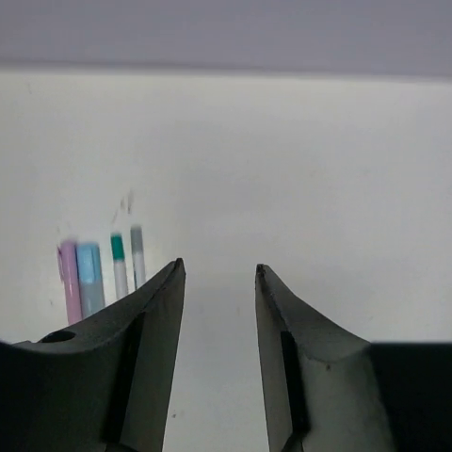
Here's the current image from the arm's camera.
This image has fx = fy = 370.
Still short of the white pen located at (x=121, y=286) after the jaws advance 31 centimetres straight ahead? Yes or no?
no
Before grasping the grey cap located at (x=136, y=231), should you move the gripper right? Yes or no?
no
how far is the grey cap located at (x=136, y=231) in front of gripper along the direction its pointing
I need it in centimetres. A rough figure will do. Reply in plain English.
Depth-wise, along the approach, the grey cap located at (x=136, y=231) lies in front of the fingers by 20 centimetres.
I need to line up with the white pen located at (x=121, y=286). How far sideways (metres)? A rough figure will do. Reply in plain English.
The arm's lateral step to align the jaws with the white pen located at (x=121, y=286) is 0.13 metres to the left.
